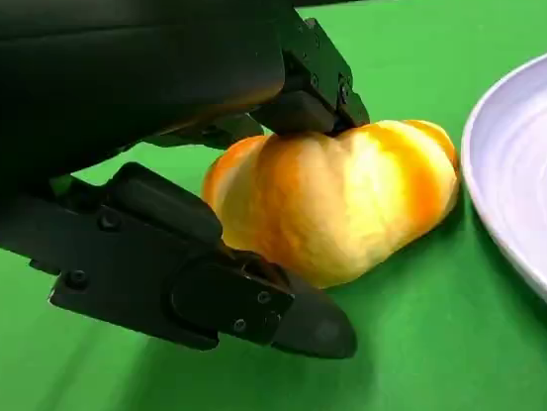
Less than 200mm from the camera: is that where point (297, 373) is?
yes
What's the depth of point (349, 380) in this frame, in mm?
122mm
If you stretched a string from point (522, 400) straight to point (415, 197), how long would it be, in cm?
6.8cm
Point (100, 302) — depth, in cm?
8.1cm
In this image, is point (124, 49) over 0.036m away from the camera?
yes
